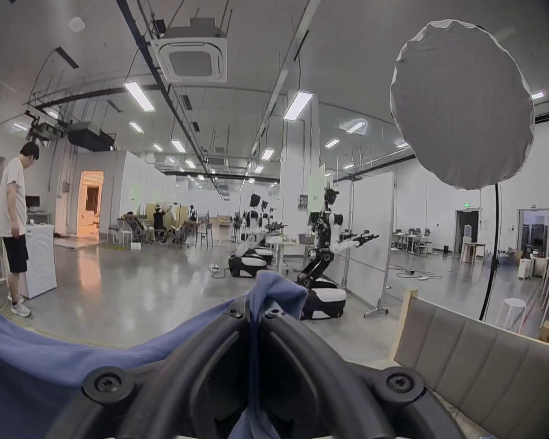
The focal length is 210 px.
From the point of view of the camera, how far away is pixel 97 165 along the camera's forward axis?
5.320 metres

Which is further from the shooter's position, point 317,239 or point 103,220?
point 103,220

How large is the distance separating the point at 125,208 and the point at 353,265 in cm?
702.9

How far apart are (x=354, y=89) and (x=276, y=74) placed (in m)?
2.512

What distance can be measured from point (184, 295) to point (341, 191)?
3.100 meters

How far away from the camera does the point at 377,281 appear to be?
2461 millimetres

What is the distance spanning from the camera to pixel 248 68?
482.7 centimetres

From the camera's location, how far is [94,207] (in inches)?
218.98

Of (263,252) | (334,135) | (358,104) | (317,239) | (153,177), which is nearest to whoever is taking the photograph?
(317,239)

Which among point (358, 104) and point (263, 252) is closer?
point (263, 252)

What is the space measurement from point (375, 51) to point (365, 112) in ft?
10.798

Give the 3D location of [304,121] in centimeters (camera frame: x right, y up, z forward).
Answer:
(101.7, 314.5, 616.0)

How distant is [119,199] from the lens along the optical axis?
5.561 metres

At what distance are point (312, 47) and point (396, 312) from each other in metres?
5.689

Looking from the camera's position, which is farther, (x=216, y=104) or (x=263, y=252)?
(x=216, y=104)

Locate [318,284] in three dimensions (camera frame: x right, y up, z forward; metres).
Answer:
(0.579, -0.825, 2.540)

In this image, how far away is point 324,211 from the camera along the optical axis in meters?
2.400

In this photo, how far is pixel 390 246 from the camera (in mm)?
2319

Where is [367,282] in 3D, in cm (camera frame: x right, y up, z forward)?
(132.4, -87.6, 265.0)

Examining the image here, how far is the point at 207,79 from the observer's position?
8.926 feet

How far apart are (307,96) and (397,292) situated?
3961mm

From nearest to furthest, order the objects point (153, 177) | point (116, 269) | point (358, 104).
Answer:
point (116, 269)
point (358, 104)
point (153, 177)

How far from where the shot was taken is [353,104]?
20.956 feet
